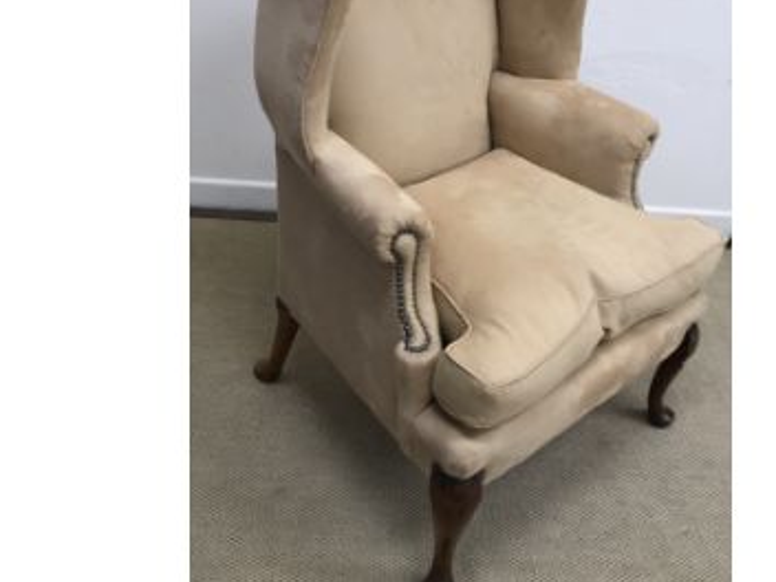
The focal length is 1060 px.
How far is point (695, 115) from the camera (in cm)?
246.9
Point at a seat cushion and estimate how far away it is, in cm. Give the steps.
Location: (543, 278)
Edges: (442, 322), (695, 221)
Span in pixels = √((695 − 442)² + (322 − 221)²) = 272 px
Physical span ≈ 41.8 cm
Depth = focal length × physical span / span in pixels = 1060 × 41.8 / 272 = 162.9 cm
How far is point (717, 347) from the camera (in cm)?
222.7
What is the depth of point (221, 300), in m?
2.235
